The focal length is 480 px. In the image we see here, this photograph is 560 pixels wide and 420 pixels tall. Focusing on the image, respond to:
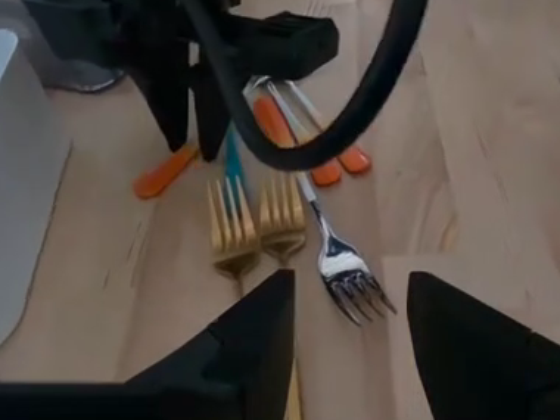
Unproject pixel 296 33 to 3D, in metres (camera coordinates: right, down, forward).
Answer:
(0.009, -0.086, 0.232)

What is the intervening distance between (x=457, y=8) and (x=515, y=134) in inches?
6.24

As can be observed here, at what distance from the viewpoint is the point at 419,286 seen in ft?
0.317

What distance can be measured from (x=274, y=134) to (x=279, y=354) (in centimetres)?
26.3

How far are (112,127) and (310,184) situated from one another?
0.165 m

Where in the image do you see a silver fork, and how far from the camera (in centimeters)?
(342, 264), 26.2 centimeters

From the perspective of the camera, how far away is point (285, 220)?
0.287m

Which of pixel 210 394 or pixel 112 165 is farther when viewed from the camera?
pixel 112 165

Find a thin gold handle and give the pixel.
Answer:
(294, 410)

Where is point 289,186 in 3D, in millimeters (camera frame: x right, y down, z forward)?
(7, -15, 304)

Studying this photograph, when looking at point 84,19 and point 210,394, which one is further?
point 84,19

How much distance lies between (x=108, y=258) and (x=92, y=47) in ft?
0.407

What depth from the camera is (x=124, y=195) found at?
32.3 cm

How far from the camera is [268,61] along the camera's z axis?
9.18 inches

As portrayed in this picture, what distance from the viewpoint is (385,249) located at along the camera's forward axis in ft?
0.873

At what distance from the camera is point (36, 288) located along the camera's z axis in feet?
0.943

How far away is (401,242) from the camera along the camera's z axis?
267 millimetres

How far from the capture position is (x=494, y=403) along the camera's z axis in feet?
0.214

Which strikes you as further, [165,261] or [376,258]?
[165,261]
